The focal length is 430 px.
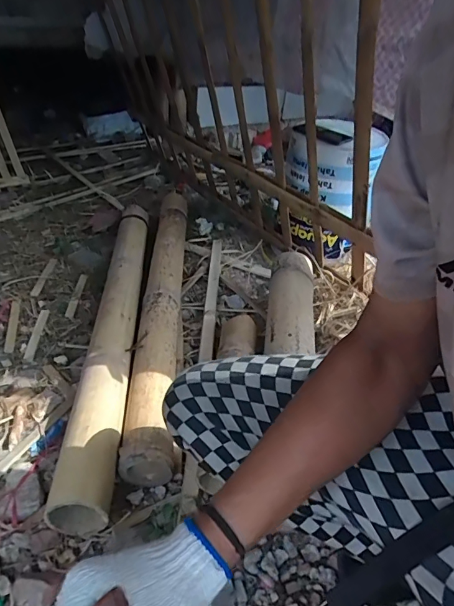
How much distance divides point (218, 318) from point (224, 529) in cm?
78.8

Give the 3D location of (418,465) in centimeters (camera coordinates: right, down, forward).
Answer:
(17.5, 14.9, 39.1)

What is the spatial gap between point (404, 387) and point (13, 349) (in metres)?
0.82

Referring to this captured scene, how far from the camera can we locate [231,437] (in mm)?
491

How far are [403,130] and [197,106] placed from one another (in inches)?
93.15

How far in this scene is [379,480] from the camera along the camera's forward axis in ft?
1.27

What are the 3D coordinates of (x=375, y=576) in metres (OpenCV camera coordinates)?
(0.123, 0.226, 0.354)

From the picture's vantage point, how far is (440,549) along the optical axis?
1.086ft

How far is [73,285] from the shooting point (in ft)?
3.64

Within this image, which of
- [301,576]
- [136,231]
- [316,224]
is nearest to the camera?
[301,576]

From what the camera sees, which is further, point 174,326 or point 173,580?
point 174,326

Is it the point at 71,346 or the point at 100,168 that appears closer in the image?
the point at 71,346

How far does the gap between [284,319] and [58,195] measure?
1019 mm

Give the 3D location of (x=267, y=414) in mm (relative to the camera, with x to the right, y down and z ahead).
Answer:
(45, 126, 481)

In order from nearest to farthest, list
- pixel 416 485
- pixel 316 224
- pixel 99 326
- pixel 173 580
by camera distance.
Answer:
pixel 173 580 < pixel 416 485 < pixel 99 326 < pixel 316 224

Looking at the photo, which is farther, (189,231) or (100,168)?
(100,168)

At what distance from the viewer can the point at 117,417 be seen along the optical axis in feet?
2.34

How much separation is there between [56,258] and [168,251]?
0.31 meters

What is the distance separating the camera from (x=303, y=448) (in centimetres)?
36.2

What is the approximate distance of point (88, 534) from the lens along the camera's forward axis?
0.63 metres

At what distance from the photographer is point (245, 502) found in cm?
33.6

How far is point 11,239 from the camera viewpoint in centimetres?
118.0

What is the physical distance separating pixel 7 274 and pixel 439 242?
105.6 centimetres
